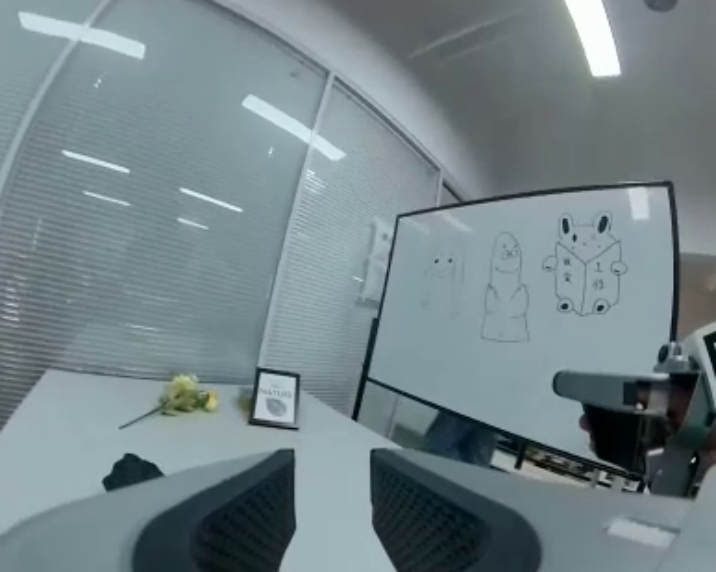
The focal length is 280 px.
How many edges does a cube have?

12 edges

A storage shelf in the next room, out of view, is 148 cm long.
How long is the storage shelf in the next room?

148 cm

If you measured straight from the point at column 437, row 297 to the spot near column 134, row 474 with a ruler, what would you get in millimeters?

1181mm

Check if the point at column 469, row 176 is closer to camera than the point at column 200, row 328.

nope

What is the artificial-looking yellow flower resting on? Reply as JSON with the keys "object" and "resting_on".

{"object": "yellow flower", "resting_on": "white table"}

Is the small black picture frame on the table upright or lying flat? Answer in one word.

Upright

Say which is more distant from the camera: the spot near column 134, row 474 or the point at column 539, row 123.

the point at column 539, row 123

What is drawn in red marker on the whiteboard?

The drawings on the whiteboard are in black, not red.

